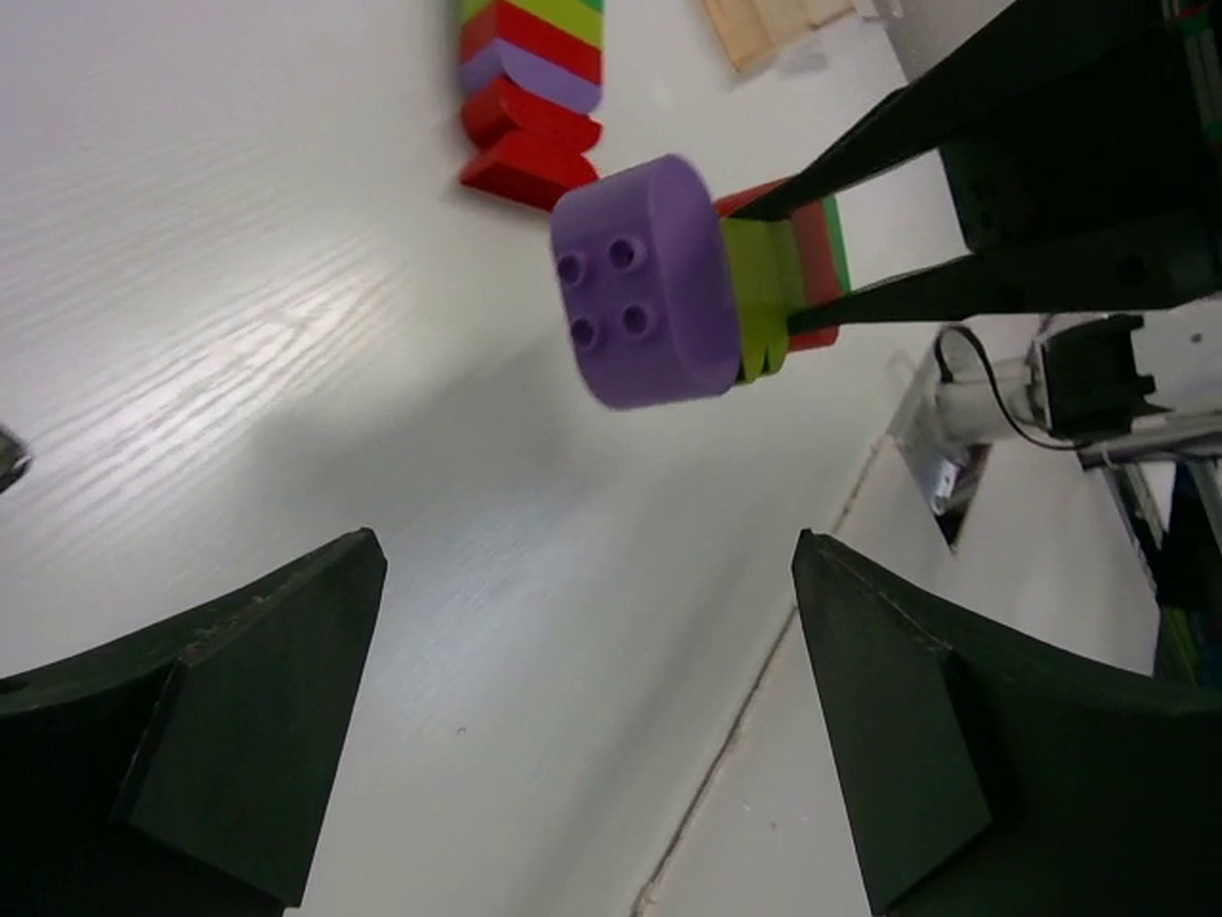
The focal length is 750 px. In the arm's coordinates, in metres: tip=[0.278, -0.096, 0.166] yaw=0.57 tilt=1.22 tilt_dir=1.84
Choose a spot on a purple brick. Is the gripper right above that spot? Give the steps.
Purple brick: at (642, 272)
Where the gripper would land: (316, 597)
Gap right in the picture ≈ 0.018 m
Gap up in the picture ≈ 0.068 m
Picture right, in the arm's axes = (cos(yaw), sin(yaw)) = (cos(0.57), sin(0.57)) = (0.842, 0.540)
Picture up, in the arm's axes = (-sin(yaw), cos(yaw)) = (-0.540, 0.842)
Move = gap right × picture right + gap up × picture up = 0.018 × (0.842, 0.540) + 0.068 × (-0.540, 0.842) = (-0.022, 0.067) m
Target = tip + move = (0.278, -0.096) + (-0.022, 0.067) = (0.256, -0.029) m
Distance to move = √((-0.022)² + 0.067²) = 0.071 m
Lined up (within 0.02 m)? 0.071 ≥ 0.02, so no
